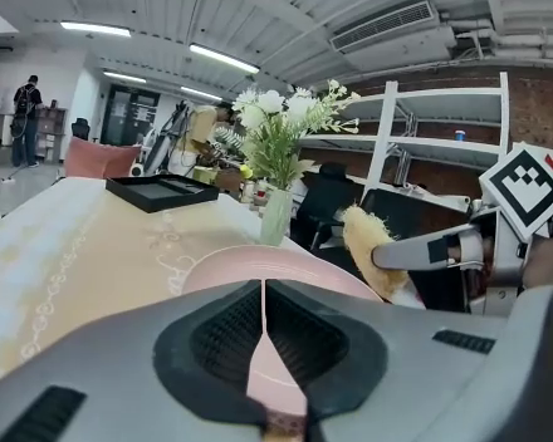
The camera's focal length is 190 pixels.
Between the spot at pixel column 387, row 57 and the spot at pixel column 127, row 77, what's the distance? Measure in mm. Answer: approx. 5574 mm
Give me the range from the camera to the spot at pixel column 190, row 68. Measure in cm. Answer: approx. 316.3 cm
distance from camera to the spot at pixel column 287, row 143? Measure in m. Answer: approx. 0.292 m
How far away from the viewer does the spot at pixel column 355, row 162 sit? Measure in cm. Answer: approx. 239.5 cm
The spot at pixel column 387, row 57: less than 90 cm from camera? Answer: no
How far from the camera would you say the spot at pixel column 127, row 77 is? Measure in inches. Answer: approx. 120.9 in
